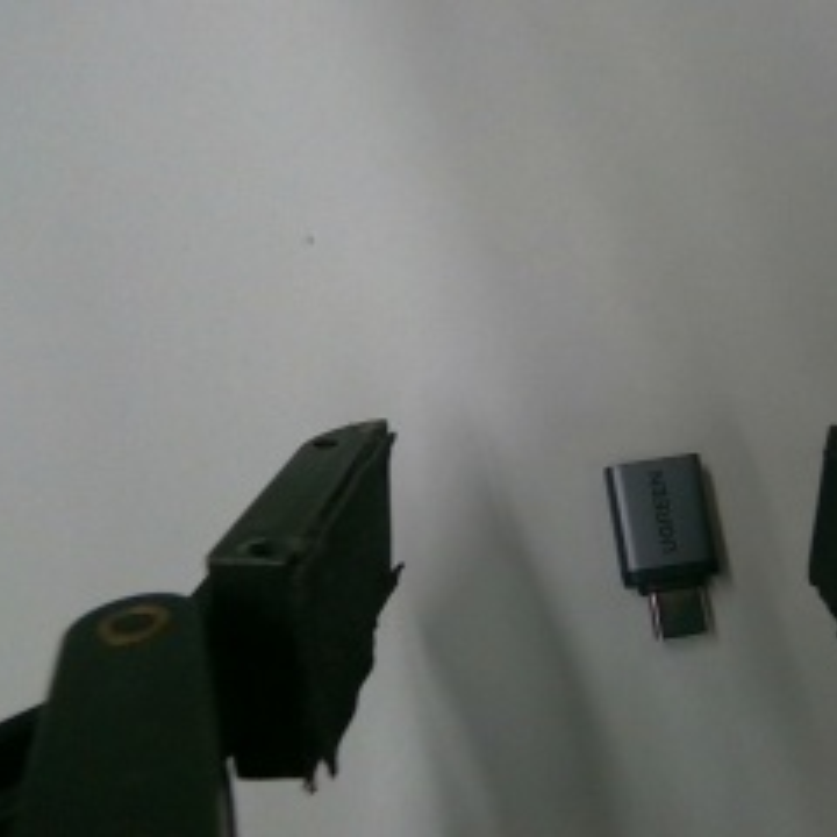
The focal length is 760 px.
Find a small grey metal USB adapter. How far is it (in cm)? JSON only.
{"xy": [657, 486], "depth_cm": 11.4}
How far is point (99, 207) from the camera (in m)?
0.137
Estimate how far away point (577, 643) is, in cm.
11.6
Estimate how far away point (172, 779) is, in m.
0.046
